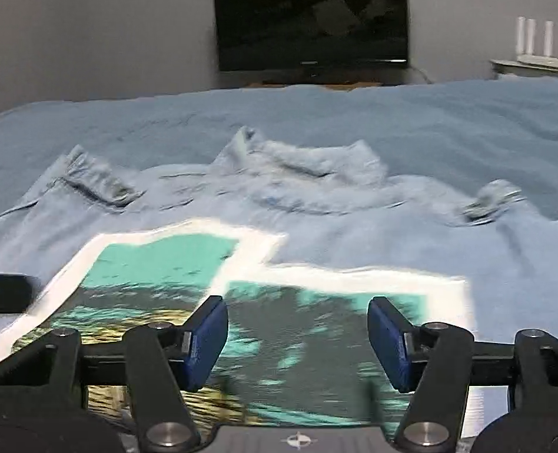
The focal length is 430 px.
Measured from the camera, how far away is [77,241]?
0.350m

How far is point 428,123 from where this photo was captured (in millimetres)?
599

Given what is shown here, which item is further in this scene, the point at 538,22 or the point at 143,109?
the point at 538,22

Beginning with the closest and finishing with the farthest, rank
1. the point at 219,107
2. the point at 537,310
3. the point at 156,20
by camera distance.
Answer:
the point at 537,310 → the point at 219,107 → the point at 156,20

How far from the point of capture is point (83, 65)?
6.432 ft

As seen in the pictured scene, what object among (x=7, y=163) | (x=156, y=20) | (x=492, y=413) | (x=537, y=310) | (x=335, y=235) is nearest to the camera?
(x=492, y=413)

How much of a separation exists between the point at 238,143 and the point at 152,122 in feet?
0.898

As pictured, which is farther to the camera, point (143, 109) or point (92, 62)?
point (92, 62)

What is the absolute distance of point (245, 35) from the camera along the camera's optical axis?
5.122 feet

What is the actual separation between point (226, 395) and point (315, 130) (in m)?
0.467

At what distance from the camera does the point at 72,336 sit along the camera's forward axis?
0.295ft

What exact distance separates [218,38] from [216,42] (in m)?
0.018

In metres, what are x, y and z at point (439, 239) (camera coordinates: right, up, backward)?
(0.115, -0.010, -0.303)

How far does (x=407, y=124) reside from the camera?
1.971ft

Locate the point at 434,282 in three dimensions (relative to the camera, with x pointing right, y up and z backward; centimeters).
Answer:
(9.6, -3.5, -26.1)

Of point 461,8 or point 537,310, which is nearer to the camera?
point 537,310

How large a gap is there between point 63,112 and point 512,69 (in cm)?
145.6

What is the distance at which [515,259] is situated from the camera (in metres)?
0.267

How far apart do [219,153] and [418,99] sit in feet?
1.292

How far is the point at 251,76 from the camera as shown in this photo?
1.734m

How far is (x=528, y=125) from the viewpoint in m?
0.565

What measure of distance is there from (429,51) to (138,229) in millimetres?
1508

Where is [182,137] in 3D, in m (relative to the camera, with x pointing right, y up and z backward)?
(-0.135, 0.123, -0.601)
